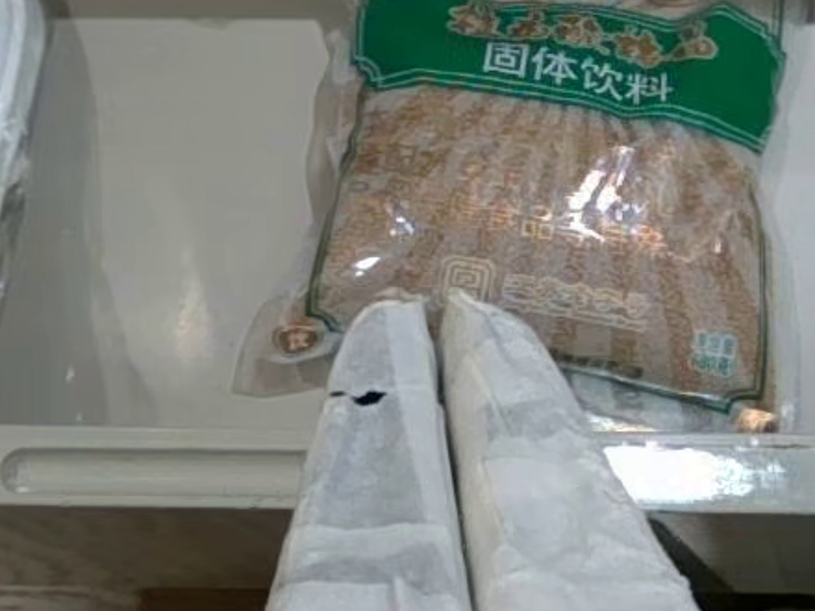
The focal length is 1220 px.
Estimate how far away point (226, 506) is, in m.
0.317
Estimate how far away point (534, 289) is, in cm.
50.3
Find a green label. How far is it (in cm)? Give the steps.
Position in the image: (625, 63)
Opposite edges: (360, 13), (776, 85)
Size in pixels = √((776 - 360)² + (85 - 13)²) = 422 px
Real size ≈ 18.9 cm
Depth = focal length × real size / size in pixels = 1220 × 18.9 / 422 = 54.6 cm
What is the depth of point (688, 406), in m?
0.511
